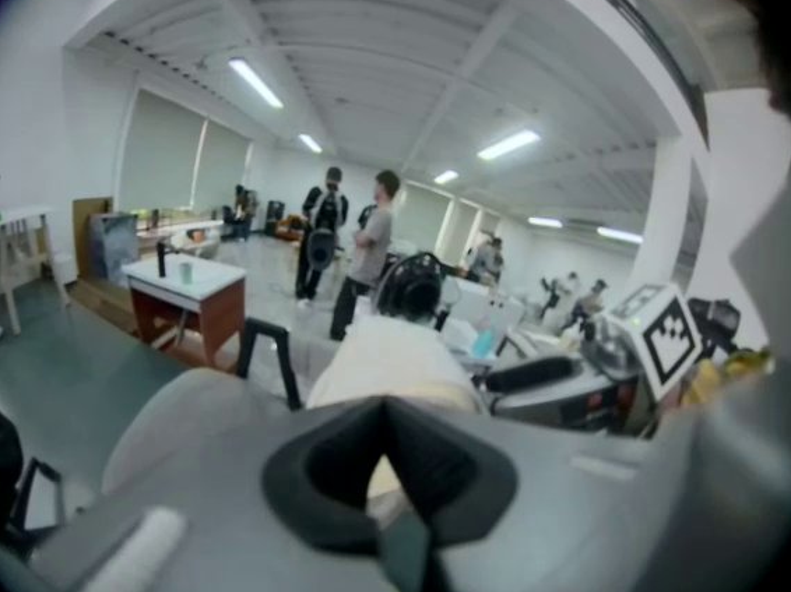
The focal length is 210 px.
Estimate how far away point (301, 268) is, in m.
2.517
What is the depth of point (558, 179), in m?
2.724
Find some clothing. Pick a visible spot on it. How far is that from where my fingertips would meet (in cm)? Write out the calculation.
Where the fingertips would meet: pixel (393, 389), depth ≈ 11.0 cm
Clothing: pixel (368, 263), depth ≈ 158.0 cm
Forward = object depth - fingertip depth = 158.0 - 11.0 = 147.0 cm
Right of the fingertips ≈ -9.3 cm
Down from the fingertips ≈ -27.9 cm
Straight-line distance = √(forward² + right² + down²) = √(147.0² + (-9.3)² + (-27.9)²) = 149.9 cm
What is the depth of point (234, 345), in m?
1.358
